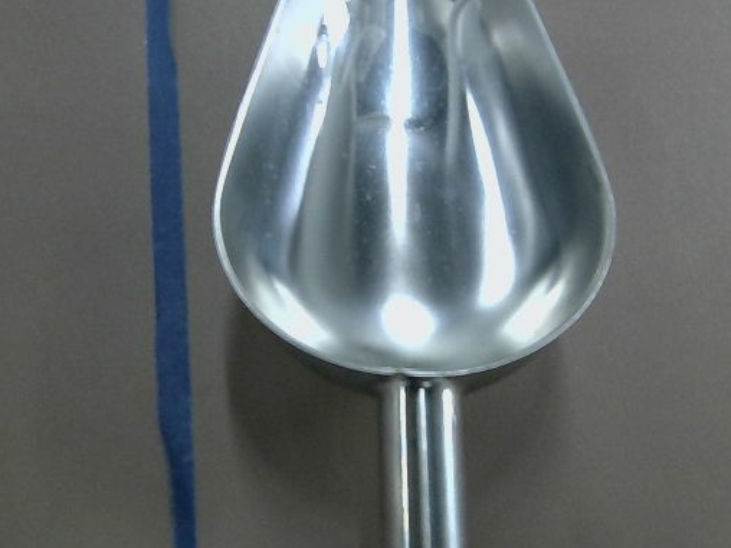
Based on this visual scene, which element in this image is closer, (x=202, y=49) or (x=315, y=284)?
(x=315, y=284)

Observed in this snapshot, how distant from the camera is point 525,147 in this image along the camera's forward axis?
0.656ft

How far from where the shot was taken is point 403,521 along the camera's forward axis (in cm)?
16.8

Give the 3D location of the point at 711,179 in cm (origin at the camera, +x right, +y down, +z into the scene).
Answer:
(11.3, -3.1, 21.7)

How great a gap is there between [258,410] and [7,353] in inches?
2.98

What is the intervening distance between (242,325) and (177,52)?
9.8 cm

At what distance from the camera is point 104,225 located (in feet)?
0.679

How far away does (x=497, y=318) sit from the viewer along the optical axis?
0.610 feet

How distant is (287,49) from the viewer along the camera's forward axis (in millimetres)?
211

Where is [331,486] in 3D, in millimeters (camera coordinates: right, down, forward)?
(-9, 60, 186)

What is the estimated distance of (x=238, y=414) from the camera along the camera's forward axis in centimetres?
19.1

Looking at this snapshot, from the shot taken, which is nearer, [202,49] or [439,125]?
[439,125]

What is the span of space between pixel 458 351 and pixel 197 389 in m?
0.076

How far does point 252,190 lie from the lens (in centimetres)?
19.4

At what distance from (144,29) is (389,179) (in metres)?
0.103

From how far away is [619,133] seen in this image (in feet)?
0.725

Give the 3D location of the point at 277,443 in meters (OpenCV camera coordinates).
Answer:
(-0.025, 0.048, 0.189)

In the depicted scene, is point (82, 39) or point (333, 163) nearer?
point (333, 163)

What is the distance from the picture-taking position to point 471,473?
7.39 inches

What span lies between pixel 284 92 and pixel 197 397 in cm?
9.6

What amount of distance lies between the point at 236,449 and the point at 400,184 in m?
0.091
